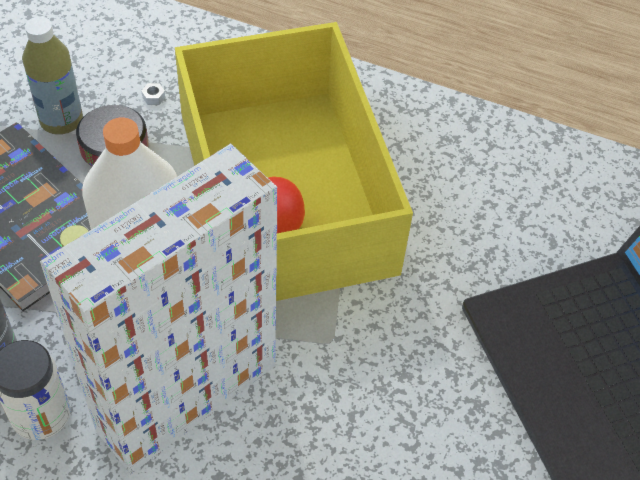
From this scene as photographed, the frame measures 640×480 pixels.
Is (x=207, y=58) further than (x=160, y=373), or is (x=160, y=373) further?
(x=207, y=58)

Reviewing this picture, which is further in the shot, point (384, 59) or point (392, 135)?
point (384, 59)

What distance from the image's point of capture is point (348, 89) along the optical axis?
3.975 feet

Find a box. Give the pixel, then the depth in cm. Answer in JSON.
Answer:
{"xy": [171, 304], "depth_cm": 84.4}

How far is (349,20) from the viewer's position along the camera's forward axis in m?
2.561

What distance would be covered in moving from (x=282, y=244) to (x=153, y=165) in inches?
7.85

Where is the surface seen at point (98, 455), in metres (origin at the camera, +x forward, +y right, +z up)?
(1.027, -0.225, -0.219)

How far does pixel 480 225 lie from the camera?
3.991 ft

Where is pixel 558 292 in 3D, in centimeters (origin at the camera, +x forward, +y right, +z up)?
(115.0, 27.1, -6.0)

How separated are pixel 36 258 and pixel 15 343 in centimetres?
18.1

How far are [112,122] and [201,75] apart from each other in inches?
14.92

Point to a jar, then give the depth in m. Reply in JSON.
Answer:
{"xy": [32, 390], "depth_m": 0.952}

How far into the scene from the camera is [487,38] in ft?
8.347

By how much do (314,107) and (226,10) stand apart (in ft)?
4.393

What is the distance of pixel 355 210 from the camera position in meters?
1.216

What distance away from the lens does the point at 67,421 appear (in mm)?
1047

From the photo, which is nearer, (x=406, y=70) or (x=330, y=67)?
(x=330, y=67)

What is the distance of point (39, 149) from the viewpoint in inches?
48.34

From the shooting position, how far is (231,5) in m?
2.575
